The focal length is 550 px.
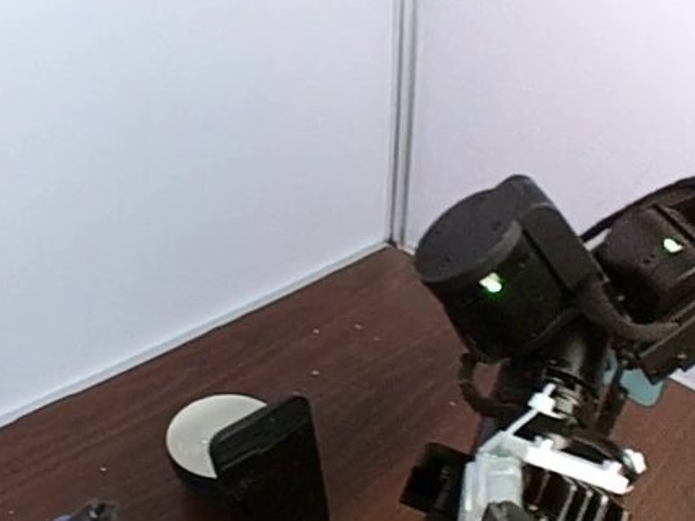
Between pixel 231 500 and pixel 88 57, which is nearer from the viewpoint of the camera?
pixel 231 500

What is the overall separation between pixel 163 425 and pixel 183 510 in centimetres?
12.4

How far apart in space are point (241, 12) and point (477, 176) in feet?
1.49

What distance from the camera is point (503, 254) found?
223mm

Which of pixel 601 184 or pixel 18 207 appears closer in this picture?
pixel 18 207

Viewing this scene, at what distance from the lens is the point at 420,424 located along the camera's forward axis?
0.60 meters

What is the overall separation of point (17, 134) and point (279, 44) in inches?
14.50

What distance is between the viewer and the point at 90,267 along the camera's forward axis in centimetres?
61.1

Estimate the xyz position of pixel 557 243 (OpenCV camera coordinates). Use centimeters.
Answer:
(9.2, -0.7, 22.9)

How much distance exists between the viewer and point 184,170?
666mm

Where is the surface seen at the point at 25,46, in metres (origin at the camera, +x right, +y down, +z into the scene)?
(-0.330, -0.223, 0.468)

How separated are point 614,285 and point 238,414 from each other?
39.3cm

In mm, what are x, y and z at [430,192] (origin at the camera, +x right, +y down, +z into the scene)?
(148, -119, 959)

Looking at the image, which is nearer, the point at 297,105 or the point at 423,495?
the point at 423,495

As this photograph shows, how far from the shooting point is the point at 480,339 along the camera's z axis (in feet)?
0.81

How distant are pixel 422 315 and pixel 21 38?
0.63 meters

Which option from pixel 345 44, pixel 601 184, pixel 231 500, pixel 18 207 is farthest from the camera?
pixel 345 44

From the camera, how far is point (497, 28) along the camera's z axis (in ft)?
2.47

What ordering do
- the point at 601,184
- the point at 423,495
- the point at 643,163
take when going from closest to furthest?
the point at 423,495 → the point at 643,163 → the point at 601,184

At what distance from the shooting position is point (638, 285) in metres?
0.25

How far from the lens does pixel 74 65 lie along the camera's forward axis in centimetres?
51.6

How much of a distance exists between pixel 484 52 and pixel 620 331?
662 mm

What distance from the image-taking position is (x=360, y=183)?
0.92 meters
